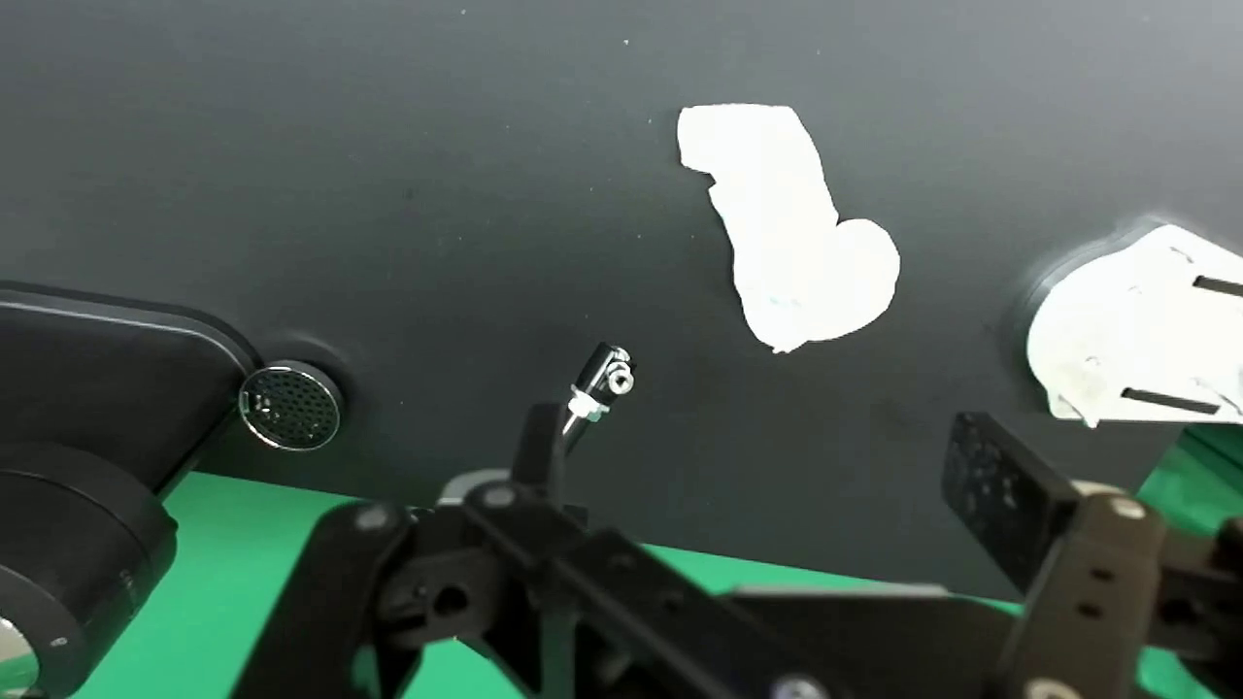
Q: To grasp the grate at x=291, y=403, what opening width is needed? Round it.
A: 9 centimetres.
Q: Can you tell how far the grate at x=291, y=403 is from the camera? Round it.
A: 65 centimetres.
